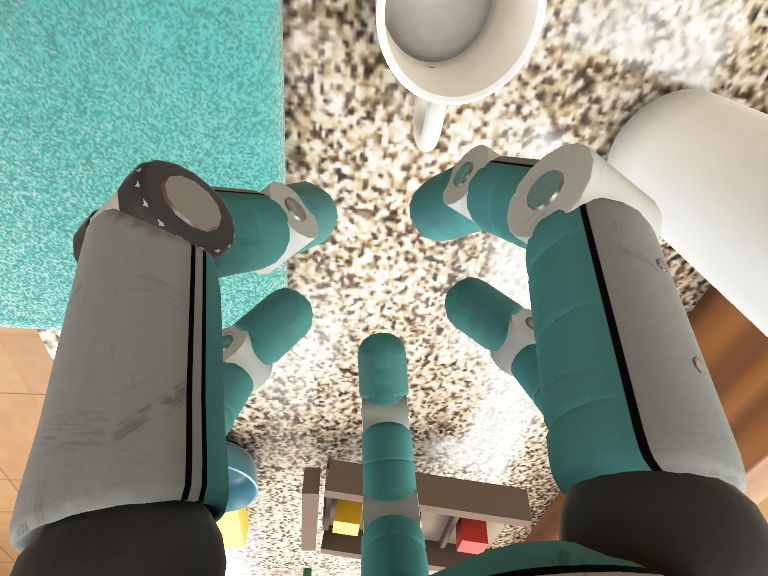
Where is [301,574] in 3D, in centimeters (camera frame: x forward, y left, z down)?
(82.3, 15.7, 54.6)

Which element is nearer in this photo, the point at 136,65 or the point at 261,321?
the point at 261,321

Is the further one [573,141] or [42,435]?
[573,141]

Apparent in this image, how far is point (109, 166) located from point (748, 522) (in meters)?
0.336

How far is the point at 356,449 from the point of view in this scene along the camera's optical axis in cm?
57.2

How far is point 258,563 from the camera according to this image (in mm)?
783

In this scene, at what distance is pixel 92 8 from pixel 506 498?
535mm

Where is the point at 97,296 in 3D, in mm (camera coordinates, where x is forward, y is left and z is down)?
(53, 35, 1)

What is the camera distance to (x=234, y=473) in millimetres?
573

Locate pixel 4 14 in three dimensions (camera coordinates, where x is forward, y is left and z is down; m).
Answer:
(0.228, 0.200, -0.144)

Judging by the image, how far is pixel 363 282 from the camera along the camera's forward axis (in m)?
0.403

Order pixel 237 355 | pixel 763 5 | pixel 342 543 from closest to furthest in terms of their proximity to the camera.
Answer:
pixel 237 355 → pixel 763 5 → pixel 342 543

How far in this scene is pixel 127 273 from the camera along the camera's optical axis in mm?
55

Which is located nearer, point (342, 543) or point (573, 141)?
point (573, 141)

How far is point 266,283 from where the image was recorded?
1.131 ft

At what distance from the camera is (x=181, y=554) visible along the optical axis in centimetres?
4.0

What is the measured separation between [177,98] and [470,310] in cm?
22.6

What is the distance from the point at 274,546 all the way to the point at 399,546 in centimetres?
74.8

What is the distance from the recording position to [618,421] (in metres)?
0.044

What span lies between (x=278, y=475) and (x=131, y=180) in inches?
24.30

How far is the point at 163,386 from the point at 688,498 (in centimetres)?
5.3

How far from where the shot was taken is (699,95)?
291mm

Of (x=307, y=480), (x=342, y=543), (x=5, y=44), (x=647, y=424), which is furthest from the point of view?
(x=342, y=543)
